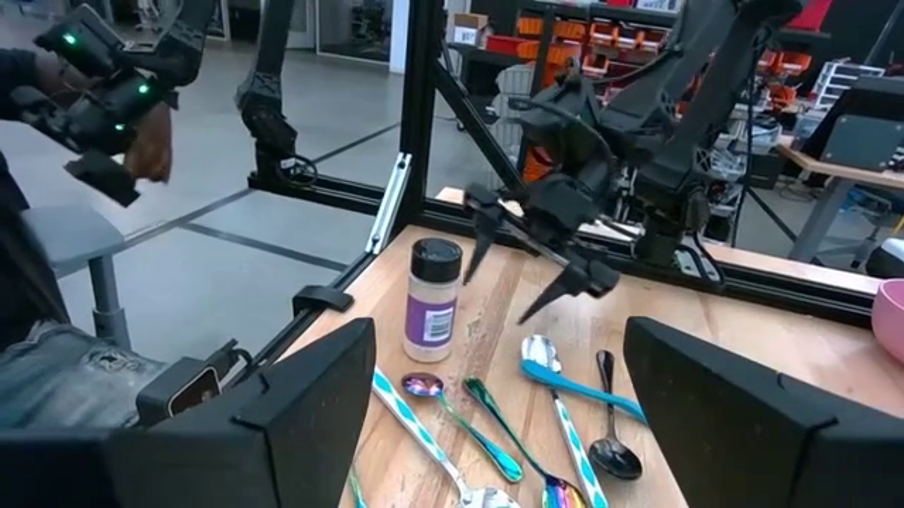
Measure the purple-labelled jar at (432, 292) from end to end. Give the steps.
Actual size ≈ 11.8 cm
Edge pixels: (426, 362), (438, 238)
Size in the image = √((438 - 426)² + (362 - 238)²) = 125 px
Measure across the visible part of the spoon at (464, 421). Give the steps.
Actual size ≈ 12.5 cm
Edge pixels: (411, 374), (522, 472)
Size in the image = √((522 - 411)² + (472 - 374)²) = 148 px
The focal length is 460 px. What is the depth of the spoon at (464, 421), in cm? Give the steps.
Distance from the camera = focal length · actual size / size in the image = 460 · 12.5 / 148 = 38.9 cm
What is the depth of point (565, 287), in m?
0.46
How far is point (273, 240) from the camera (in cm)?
226.8
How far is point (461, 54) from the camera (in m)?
3.84
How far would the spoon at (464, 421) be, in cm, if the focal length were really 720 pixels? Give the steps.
Distance from the camera = focal length · actual size / size in the image = 720 · 12.5 / 148 = 60.8 cm
